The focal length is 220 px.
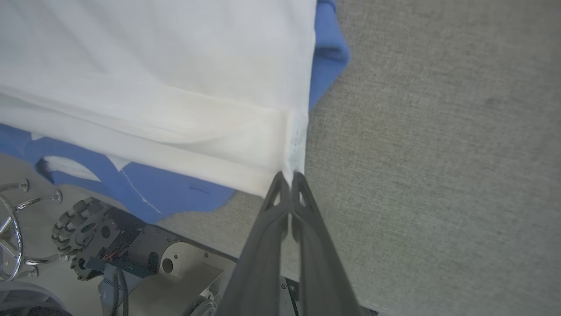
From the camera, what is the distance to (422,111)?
0.101 metres

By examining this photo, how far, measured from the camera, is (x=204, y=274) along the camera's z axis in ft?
1.175

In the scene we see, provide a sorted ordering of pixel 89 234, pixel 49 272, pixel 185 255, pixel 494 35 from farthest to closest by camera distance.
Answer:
pixel 49 272 → pixel 89 234 → pixel 185 255 → pixel 494 35

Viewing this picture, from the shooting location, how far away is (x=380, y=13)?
0.098 meters

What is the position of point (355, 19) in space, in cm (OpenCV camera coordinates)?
(3.5, -6.5, 10.1)

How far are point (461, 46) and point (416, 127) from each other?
4.0 cm

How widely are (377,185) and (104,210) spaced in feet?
1.832

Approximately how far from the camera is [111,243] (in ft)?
1.471

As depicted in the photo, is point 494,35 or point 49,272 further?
point 49,272

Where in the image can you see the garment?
(153, 66)

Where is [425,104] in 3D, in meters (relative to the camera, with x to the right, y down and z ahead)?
(0.068, -0.025, 0.101)

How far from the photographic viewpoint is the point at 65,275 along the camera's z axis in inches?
29.33

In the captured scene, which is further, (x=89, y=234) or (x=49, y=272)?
(x=49, y=272)

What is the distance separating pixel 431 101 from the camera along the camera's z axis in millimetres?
100

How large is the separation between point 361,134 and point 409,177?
0.103 feet

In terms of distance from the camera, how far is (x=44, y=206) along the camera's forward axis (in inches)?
30.92

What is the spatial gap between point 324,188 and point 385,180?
0.032 metres

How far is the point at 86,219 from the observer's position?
44.2 centimetres
